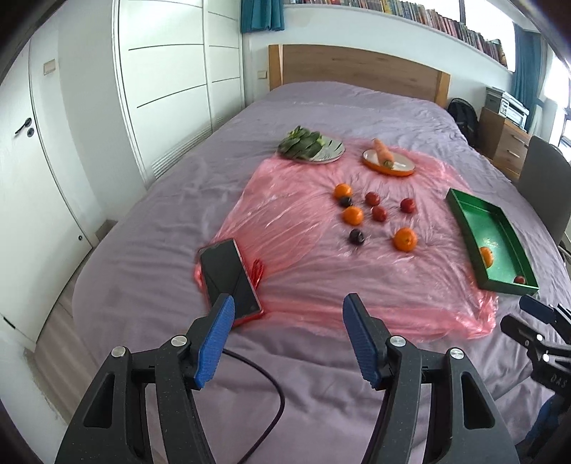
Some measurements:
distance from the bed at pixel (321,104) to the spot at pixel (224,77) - 79.4 centimeters.
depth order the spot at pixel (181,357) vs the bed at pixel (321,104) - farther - The bed at pixel (321,104).
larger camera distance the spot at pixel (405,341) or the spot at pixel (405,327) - The spot at pixel (405,327).
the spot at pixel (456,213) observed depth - 40.6 centimeters.
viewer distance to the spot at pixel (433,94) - 120.3 centimeters.
